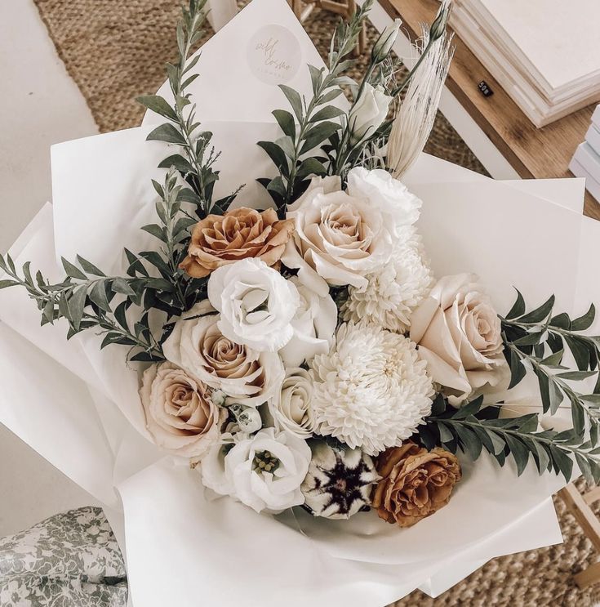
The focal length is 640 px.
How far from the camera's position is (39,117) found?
5.23 feet

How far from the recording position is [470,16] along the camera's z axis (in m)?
1.01

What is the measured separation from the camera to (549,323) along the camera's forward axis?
51 centimetres

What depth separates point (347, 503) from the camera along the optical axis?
54 cm

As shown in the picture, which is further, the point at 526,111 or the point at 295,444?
the point at 526,111

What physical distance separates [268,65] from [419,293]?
0.89 feet

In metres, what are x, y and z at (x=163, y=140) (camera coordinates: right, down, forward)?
(-0.11, -0.14, 0.53)

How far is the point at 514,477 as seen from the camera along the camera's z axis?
0.53 meters

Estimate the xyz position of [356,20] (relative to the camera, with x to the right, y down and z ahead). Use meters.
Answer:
(0.04, -0.22, 0.50)

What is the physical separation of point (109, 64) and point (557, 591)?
1.55 metres

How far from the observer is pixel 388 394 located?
19.6 inches

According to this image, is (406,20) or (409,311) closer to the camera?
(409,311)

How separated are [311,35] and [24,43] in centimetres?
75

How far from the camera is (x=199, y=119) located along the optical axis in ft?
2.01

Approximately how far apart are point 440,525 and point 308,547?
0.11 meters

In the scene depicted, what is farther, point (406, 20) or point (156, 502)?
point (406, 20)

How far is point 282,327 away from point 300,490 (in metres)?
0.17

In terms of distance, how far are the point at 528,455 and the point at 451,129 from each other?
3.72ft

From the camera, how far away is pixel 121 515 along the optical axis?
62 cm

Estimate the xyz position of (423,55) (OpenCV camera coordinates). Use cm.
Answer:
(10, -20, 51)

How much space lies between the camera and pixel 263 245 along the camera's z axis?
1.62 ft

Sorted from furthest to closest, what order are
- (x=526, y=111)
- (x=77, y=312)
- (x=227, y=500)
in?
(x=526, y=111), (x=227, y=500), (x=77, y=312)

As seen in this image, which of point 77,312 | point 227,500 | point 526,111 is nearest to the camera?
point 77,312
